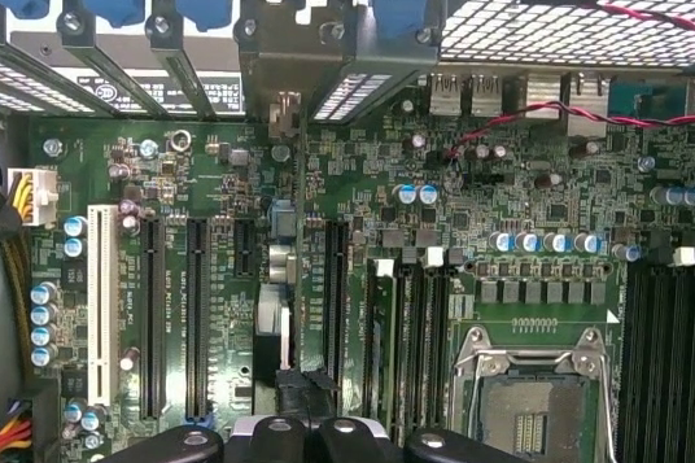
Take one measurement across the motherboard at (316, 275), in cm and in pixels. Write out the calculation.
Actual size ≈ 27.3 cm
Edge pixels: (34, 265), (626, 287)
Size in pixels = √((626 - 34)² + (287 - 265)²) = 592 px
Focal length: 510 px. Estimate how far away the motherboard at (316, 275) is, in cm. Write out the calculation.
Depth = focal length · actual size / size in pixels = 510 · 27.3 / 592 = 23.5 cm
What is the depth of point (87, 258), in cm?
21.9
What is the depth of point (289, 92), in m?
0.162
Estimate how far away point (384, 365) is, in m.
0.234
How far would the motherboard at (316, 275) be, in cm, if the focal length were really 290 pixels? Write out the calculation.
Depth = focal length · actual size / size in pixels = 290 · 27.3 / 592 = 13.4 cm
